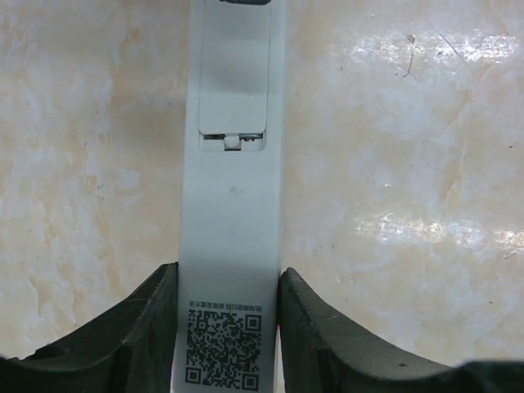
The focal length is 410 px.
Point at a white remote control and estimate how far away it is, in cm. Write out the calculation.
Position in the image: (229, 268)
Edges: (183, 201), (281, 205)
Size in pixels = sqrt((281 - 183)^2 + (205 - 201)^2) = 98 px
Physical size: about 3.4 cm
Depth = focal length * physical size / size in pixels = 410 * 3.4 / 98 = 14.2 cm
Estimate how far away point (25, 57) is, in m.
0.260
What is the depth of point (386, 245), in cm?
21.9
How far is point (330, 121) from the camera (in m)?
0.220
